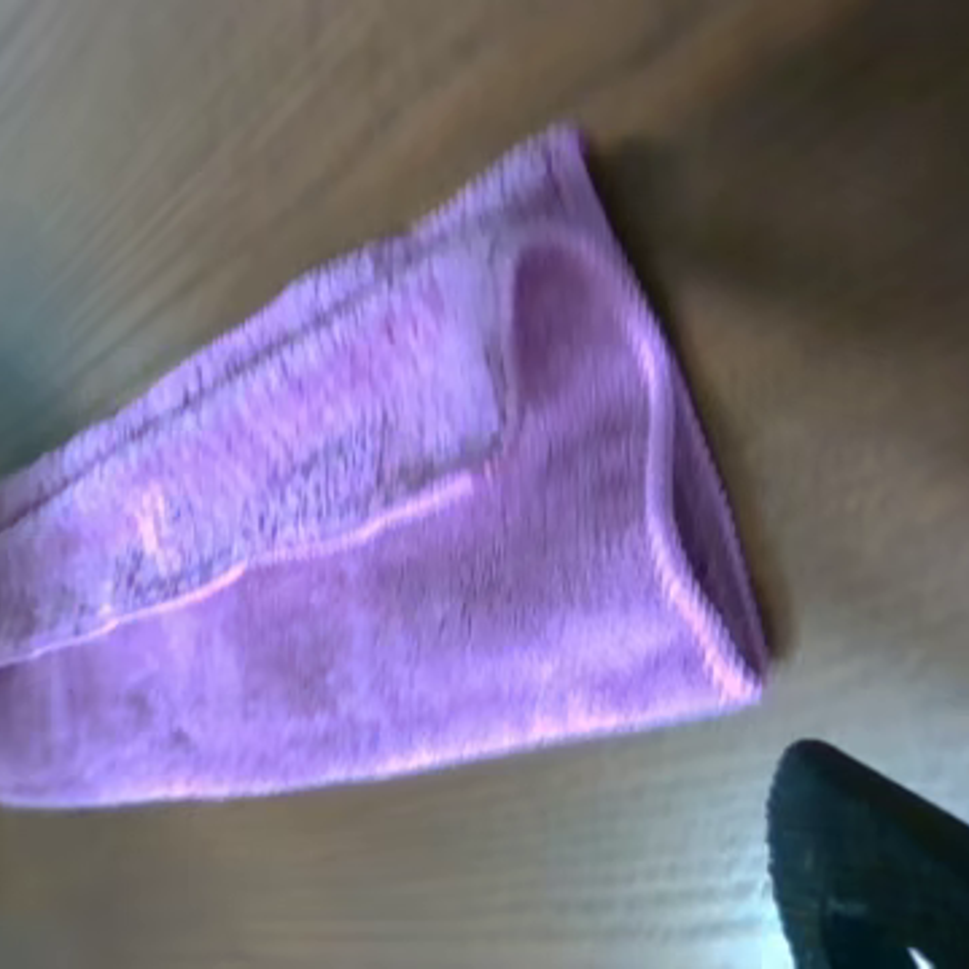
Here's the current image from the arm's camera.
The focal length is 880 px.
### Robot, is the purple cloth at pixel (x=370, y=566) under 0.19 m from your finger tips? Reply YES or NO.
YES

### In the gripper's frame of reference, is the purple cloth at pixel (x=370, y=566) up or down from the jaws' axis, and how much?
down 0.039 m

